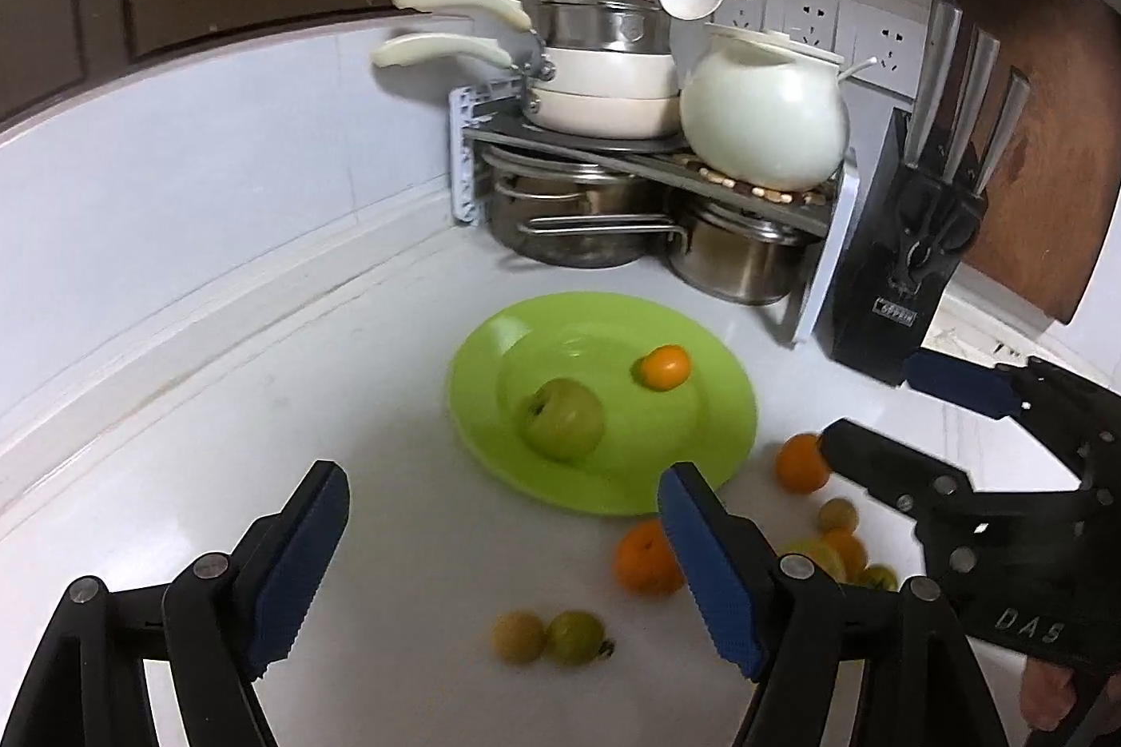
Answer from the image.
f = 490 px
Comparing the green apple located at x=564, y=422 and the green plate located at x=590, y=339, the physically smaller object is the green apple.
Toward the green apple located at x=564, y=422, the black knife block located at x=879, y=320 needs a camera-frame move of 29.4 centimeters left, 6.4 centimeters down and 5.8 centimeters back.
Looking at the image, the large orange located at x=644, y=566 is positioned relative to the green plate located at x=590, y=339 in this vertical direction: down.
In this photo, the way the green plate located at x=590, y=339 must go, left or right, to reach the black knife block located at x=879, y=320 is right.
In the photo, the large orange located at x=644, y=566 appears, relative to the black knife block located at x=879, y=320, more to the left.
